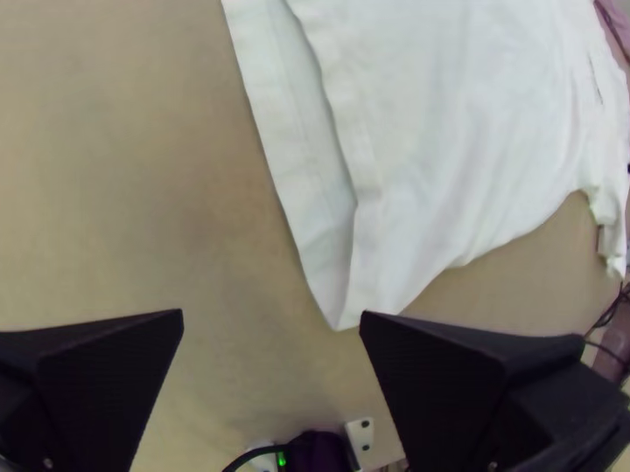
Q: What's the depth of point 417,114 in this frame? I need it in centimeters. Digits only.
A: 18.5
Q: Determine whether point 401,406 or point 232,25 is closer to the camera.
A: point 401,406
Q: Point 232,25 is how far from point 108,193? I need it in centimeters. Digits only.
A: 13.0
